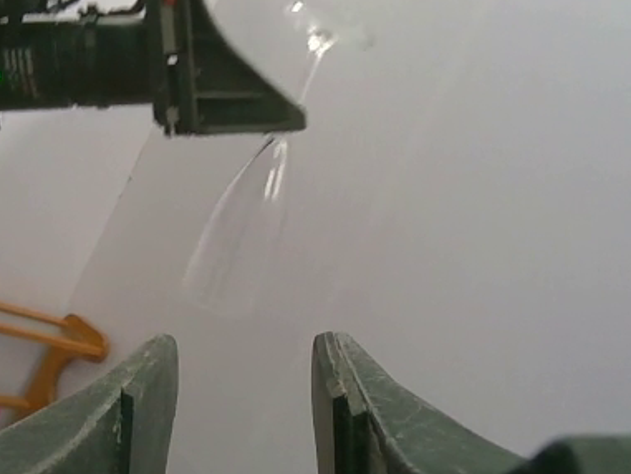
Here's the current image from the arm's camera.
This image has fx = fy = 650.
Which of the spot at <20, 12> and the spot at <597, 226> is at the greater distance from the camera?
The spot at <597, 226>.
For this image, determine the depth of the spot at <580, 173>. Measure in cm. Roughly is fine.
69 centimetres.
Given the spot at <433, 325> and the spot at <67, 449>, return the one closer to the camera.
The spot at <67, 449>.
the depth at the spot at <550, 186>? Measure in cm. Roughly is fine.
70 centimetres.
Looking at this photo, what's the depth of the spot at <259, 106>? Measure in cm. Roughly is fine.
44 centimetres.
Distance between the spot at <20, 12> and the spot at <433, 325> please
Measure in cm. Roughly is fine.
50 centimetres.
